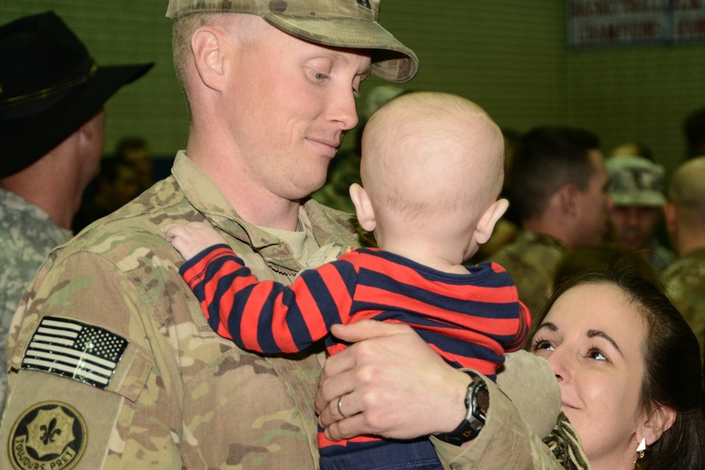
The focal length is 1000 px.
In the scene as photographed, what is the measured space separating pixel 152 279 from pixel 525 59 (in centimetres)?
980

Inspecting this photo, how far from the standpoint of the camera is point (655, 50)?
10694 millimetres

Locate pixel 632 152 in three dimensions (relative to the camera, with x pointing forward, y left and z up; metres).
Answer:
(6.62, -1.87, 0.55)

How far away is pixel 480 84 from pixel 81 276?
30.0 ft

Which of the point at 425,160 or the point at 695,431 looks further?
the point at 695,431

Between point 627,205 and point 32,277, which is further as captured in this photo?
point 627,205

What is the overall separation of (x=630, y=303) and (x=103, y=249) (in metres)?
1.35

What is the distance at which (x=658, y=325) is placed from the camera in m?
2.39

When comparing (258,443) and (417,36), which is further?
(417,36)

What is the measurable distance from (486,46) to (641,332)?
8.49m

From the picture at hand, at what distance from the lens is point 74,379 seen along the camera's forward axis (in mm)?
1441

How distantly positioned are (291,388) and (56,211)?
6.62ft

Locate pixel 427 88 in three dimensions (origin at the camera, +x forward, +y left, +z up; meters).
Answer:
(9.73, -0.72, 1.42)

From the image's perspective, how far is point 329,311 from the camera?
1.53 m

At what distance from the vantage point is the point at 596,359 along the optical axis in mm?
2325

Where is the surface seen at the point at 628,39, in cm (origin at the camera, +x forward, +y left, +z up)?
(1067, -296, 209)

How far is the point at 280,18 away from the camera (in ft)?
5.55

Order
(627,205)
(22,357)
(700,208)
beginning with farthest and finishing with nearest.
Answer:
(627,205) → (700,208) → (22,357)

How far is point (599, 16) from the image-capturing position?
434 inches

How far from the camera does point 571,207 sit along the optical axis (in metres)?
4.75

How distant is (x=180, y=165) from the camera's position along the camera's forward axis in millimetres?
1830

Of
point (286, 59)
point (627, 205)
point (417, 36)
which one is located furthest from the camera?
point (417, 36)

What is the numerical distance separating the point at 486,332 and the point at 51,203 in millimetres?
2193
